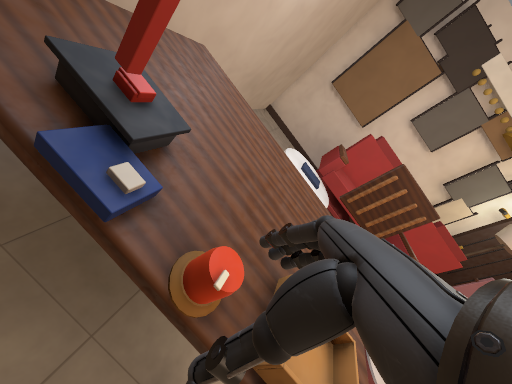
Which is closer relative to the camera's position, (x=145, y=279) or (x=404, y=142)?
(x=145, y=279)

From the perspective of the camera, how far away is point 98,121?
32.0 centimetres

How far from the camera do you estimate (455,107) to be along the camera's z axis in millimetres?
3104

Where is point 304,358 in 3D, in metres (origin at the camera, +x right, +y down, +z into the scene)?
(0.095, 0.326, 0.386)

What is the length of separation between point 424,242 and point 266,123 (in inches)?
126.00

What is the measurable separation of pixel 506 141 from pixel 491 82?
37.17 inches

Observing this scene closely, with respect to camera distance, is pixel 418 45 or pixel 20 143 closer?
pixel 20 143

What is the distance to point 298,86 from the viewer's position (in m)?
3.840

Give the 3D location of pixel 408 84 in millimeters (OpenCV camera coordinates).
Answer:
(2467, -1739, 3189)

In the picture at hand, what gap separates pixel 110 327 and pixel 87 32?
38.43 inches

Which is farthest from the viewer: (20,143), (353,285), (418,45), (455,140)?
(455,140)

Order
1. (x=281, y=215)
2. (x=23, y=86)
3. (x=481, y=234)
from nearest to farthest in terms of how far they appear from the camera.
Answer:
(x=23, y=86) → (x=281, y=215) → (x=481, y=234)

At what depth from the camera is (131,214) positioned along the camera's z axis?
29.8 centimetres

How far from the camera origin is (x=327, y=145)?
4072 millimetres

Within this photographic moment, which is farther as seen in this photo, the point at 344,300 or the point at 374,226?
the point at 374,226

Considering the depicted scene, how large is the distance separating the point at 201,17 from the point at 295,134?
334.5cm

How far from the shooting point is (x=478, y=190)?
3408mm

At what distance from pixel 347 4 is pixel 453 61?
197.5 centimetres

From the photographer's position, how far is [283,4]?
1.468 meters

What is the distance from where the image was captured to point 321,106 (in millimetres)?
3837

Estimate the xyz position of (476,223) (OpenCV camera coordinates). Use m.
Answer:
(4.148, 0.593, 3.708)

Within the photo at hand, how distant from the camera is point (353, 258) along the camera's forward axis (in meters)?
0.075

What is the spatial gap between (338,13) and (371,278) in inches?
129.35
